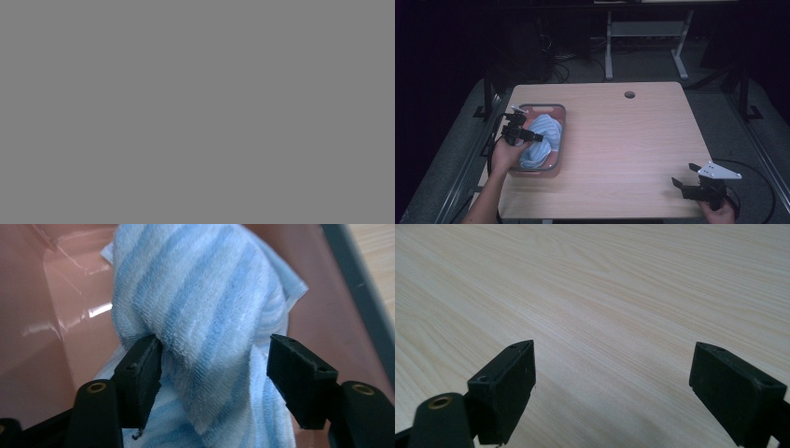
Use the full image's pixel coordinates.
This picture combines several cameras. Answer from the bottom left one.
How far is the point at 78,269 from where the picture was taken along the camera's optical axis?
17.0 cm

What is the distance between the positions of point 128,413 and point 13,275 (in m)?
0.13

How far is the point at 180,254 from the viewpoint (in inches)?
3.52

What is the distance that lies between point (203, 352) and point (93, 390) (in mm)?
43

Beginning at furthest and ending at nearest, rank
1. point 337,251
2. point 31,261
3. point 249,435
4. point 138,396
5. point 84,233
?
point 84,233 → point 31,261 → point 337,251 → point 249,435 → point 138,396

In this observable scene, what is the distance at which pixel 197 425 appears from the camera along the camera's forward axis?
0.345 feet

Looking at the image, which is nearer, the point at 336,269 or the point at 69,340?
the point at 336,269

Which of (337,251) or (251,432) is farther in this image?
(337,251)

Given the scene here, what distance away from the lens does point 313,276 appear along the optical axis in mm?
139

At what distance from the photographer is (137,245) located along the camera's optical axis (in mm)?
90

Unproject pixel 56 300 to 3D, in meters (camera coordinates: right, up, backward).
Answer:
(-0.114, 0.029, -0.162)

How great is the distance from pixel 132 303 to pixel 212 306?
1.48 inches

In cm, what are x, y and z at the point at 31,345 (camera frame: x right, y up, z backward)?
(-10.6, -0.6, -12.8)

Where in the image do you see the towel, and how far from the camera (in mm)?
(210, 294), 103 mm

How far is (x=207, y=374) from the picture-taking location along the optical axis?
87mm

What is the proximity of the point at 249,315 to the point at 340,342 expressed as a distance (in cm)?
7.3

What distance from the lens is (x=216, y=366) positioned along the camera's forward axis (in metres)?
0.09

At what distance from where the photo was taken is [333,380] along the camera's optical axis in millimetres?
67
